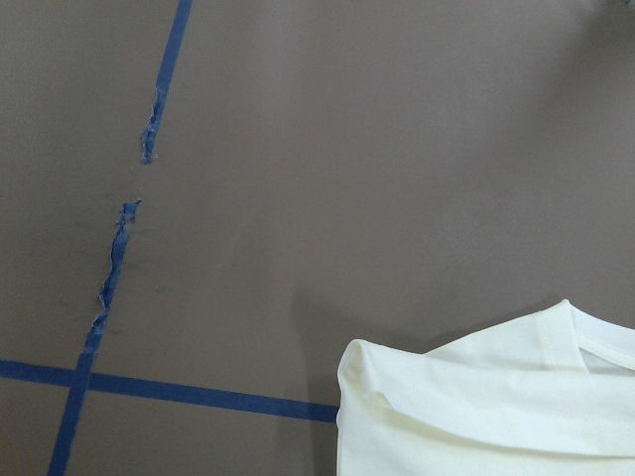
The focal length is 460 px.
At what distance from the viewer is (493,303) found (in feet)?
1.042

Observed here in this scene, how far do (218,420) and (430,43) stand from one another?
1.059 ft

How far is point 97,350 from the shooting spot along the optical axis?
27.9cm

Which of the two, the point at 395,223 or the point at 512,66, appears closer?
the point at 395,223

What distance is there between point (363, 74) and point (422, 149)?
75mm

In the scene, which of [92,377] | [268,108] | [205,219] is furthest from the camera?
[268,108]

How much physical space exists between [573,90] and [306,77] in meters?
0.222

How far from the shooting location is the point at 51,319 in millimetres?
281

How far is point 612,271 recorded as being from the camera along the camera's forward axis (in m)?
0.336

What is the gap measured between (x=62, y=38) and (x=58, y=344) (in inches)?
8.67

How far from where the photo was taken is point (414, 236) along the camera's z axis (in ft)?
1.065

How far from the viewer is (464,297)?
316 mm

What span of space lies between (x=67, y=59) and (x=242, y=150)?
14.3 centimetres

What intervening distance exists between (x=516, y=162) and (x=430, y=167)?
0.228 ft

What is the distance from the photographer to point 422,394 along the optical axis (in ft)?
0.924

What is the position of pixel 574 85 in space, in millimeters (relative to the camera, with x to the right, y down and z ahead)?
(212, -128, 380)

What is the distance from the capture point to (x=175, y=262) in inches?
11.79

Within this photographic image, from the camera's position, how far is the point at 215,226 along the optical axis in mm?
309

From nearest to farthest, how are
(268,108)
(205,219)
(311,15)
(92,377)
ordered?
(92,377)
(205,219)
(268,108)
(311,15)

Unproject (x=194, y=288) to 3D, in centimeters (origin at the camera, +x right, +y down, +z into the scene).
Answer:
(-7.9, 3.0, 29.6)

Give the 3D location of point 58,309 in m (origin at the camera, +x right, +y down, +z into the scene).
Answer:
(-0.160, 0.043, 0.283)

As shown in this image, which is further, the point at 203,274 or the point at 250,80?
the point at 250,80
